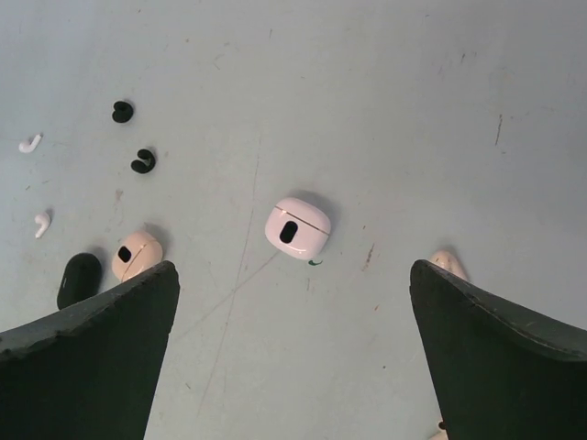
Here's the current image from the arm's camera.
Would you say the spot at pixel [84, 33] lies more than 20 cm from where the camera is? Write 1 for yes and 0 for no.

1

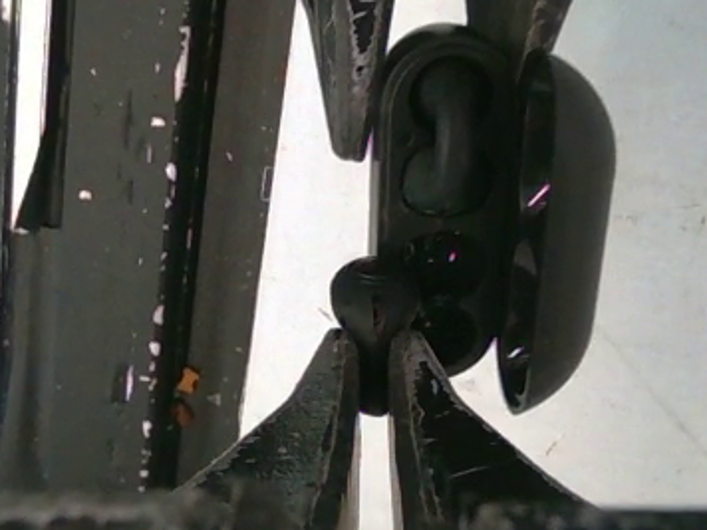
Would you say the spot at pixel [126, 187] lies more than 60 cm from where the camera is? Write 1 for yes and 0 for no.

0

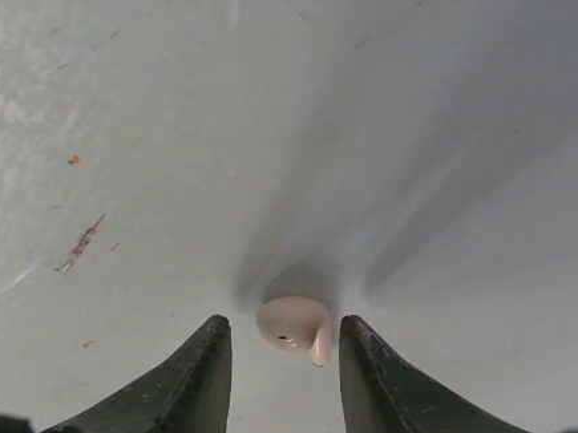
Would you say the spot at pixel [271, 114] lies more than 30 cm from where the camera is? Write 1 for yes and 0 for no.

0

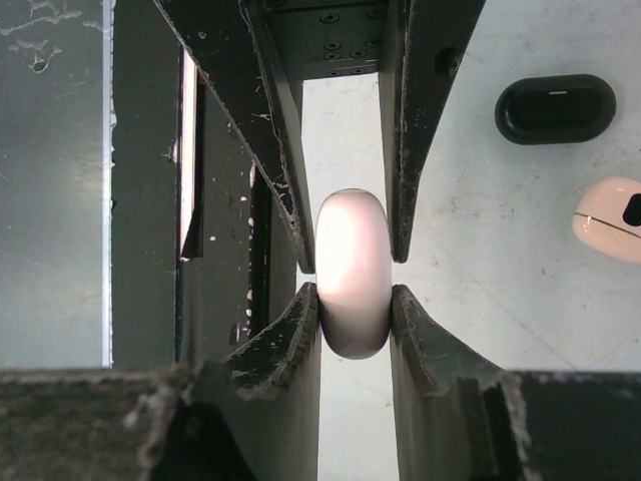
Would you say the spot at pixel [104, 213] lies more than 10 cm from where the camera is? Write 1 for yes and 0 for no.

1

